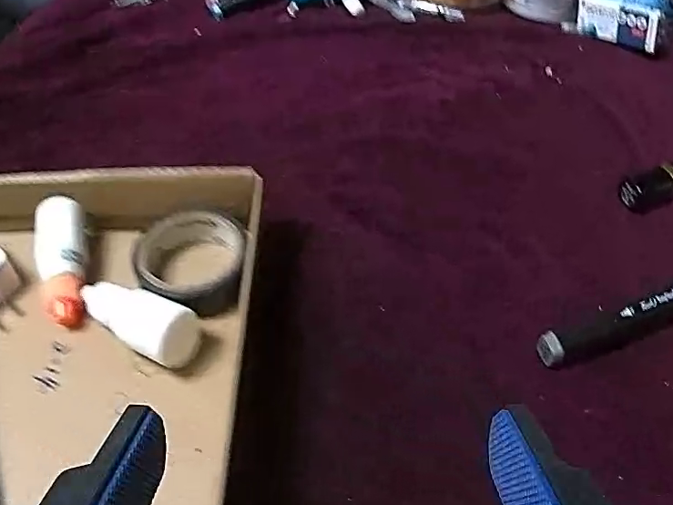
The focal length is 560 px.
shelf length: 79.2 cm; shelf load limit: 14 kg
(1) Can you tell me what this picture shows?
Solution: It shows a robot gripper's view of a dark maroon cloth with a cardboard box of small items on the left and black marker-like objects on the right.
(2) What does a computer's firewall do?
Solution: It filters network traffic to block unwanted connections.
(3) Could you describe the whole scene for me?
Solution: A shallow cardboard box sits on a deep maroon cloth, holding small white bottles and a dark roll of tape. Two black cylindrical objects, at least one of which looks like a marker, lie on the right, and more assorted items are along the far edge. Two gripper fingertips with blue ridged pads show at the bottom.
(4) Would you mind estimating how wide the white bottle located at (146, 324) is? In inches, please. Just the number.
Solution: 1.0
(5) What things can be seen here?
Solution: A cardboard box, white bottles, a roll of tape, a black marker, another black cylindrical object, a maroon cloth, gripper fingertips and assorted items at the back.
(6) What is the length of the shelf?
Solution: 79.2 cm
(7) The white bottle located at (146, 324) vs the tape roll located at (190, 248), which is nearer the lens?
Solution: white bottle
